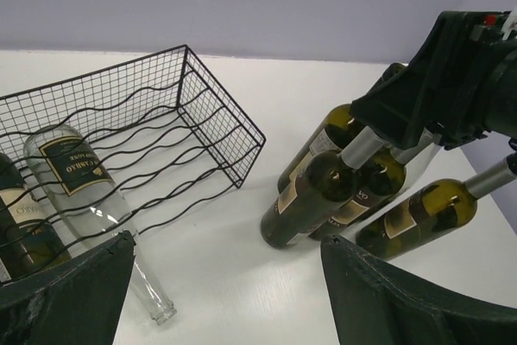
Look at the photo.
Input: If you average the pixel positions of the wine bottle @ (8, 225) and the dark green bottle @ (381, 174), is the result to the right or left of the wine bottle @ (8, 225)?
Output: right
Input: Should I advise someone starting from the dark green bottle @ (381, 174) to search to the right in the image for the wine bottle @ (8, 225)?
Output: no
